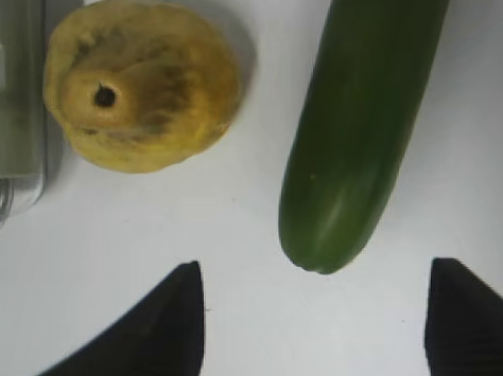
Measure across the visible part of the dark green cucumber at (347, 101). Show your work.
Physical size ≈ 4.1 cm
Opposite edges: (308, 91), (414, 119)
Size in the image = √((414 − 308)² + (119 − 91)²) = 110 px
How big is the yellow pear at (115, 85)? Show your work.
Physical size ≈ 6.9 cm
Opposite edges: (45, 85), (240, 85)
Size in the image = 240 − 45 = 195 px
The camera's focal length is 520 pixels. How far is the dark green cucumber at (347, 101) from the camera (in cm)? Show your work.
Distance from the camera = focal length × physical size / size in the image = 520 × 4.1 / 110 = 19.4 cm
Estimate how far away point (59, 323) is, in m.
0.257
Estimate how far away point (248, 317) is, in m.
0.240
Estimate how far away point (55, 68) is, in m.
0.185
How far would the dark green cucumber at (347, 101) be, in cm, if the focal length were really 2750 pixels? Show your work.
Distance from the camera = focal length × physical size / size in the image = 2750 × 4.1 / 110 = 102.5 cm
